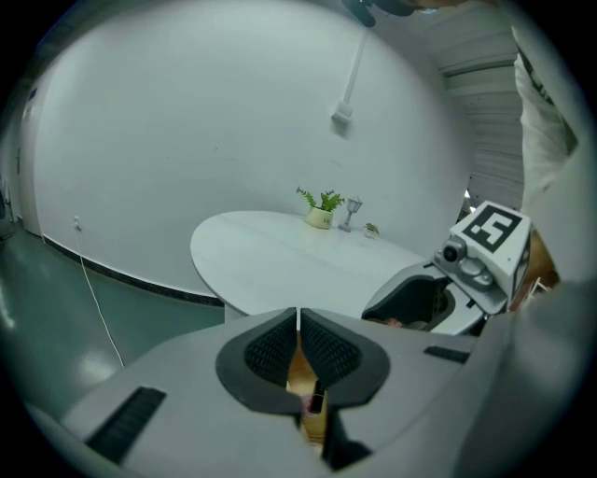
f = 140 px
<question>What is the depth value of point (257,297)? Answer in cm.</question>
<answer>It's about 17.3 centimetres away.</answer>
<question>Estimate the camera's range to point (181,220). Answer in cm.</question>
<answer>That's 60.7 centimetres.</answer>
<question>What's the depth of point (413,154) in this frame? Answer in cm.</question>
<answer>I'd say 74.0 centimetres.</answer>
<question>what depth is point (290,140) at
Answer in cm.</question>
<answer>Depth: 58.8 centimetres.</answer>
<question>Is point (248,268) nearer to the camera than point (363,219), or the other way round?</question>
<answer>Point (248,268) is closer to the camera.</answer>
